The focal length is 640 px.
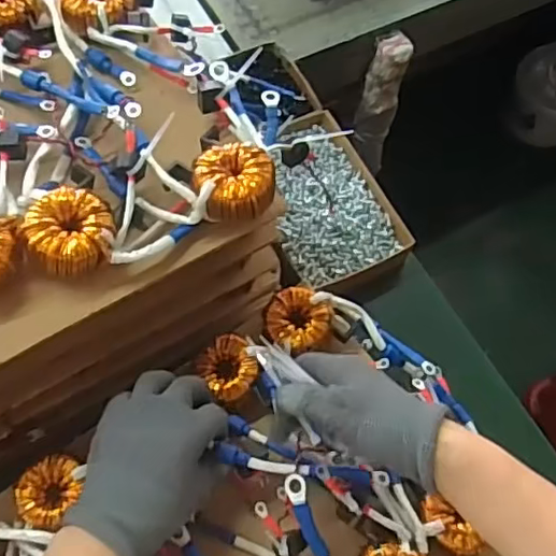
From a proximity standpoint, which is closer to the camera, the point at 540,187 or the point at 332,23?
the point at 332,23

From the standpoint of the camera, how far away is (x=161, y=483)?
0.461 metres

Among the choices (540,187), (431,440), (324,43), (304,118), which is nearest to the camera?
(431,440)

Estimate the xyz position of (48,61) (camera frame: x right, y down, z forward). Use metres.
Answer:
(-0.200, -0.189, 0.541)

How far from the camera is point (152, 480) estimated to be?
460 millimetres

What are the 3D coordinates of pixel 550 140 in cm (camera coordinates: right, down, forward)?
(71.9, -36.5, 165.9)

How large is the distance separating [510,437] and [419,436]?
310 mm

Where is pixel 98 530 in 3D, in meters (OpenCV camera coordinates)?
(-0.122, 0.170, 0.450)

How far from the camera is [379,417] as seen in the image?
430 mm

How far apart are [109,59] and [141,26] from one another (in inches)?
1.78

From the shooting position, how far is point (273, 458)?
0.526 metres

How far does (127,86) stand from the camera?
1.732ft

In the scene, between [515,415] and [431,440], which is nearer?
[431,440]

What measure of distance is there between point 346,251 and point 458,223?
1.221 metres

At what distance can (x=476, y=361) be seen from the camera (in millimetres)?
710

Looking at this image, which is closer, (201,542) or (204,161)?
(204,161)

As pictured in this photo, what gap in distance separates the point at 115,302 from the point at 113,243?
43 millimetres

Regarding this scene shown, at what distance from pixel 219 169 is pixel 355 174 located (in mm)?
309

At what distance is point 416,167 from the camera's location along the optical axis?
1.812 m

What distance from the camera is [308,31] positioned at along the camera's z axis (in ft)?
2.881

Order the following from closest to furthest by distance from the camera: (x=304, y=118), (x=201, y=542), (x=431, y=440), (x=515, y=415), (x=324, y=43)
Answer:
1. (x=431, y=440)
2. (x=201, y=542)
3. (x=515, y=415)
4. (x=304, y=118)
5. (x=324, y=43)

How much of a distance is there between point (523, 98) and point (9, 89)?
142.5cm

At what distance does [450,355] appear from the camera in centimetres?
71.6
